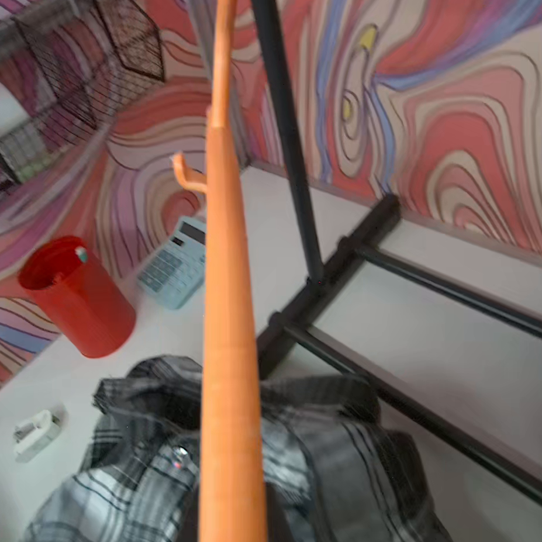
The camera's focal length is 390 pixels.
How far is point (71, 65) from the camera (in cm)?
57.8
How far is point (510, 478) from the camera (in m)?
0.363
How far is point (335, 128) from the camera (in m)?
0.684
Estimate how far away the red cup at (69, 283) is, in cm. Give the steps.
Physical size ~ 18.1 cm
Edges: (38, 249), (123, 342)
Apparent size = sqrt((123 - 38)**2 + (342 - 249)**2) = 126 px
Depth = focal length * physical size / apparent size = 390 * 18.1 / 126 = 56.0 cm
